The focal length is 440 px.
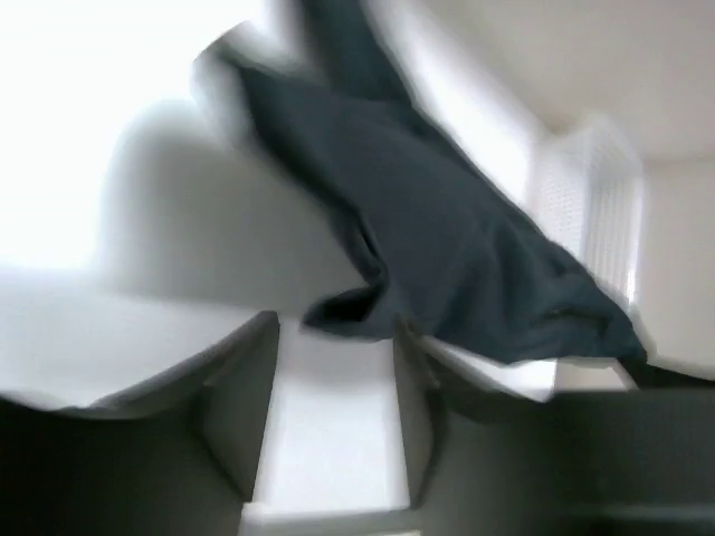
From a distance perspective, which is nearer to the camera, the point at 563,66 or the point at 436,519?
the point at 436,519

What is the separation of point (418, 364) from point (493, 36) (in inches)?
27.01

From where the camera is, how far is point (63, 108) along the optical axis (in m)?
0.35

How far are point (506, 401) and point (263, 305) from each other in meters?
0.41

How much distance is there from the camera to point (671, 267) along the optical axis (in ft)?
2.65

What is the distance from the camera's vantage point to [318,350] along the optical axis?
0.51m

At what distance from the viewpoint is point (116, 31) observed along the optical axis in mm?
382

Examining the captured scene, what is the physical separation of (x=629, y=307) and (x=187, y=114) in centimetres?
84.7

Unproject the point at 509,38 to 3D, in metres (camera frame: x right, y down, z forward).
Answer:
(0.235, -0.341, 0.636)

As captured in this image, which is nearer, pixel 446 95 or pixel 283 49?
pixel 283 49

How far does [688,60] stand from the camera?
60.4 centimetres

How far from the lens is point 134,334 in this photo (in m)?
0.39

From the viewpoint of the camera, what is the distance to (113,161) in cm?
37.8

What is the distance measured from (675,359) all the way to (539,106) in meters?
0.51

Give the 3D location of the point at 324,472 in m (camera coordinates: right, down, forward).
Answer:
(-0.030, 0.241, 0.521)

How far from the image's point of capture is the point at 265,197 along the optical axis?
469 millimetres

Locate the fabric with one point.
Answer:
(447, 247)

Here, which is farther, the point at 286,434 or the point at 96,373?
the point at 286,434
